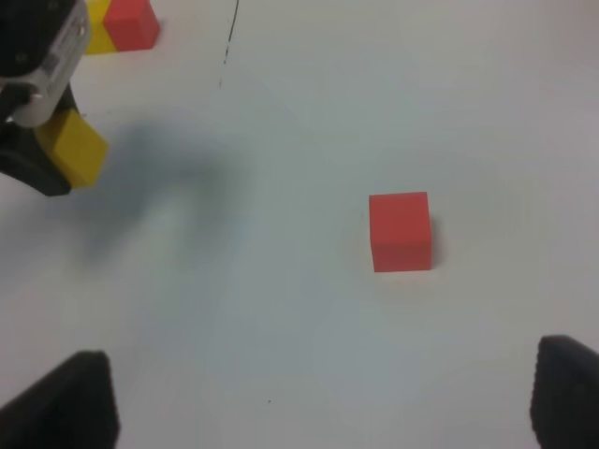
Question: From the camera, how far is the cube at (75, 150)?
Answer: About 33.1 cm.

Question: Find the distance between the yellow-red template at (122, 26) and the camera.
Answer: Somewhere near 53.4 cm.

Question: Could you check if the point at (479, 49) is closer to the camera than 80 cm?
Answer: Yes.

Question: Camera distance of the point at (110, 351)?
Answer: Depth: 35.2 cm.

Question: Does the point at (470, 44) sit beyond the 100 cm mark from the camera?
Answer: No.

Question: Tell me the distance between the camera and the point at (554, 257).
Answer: Roughly 35.7 cm from the viewpoint.

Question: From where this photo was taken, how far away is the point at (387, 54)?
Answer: 50.6 cm or so.

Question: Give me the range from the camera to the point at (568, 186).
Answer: About 38.9 cm.

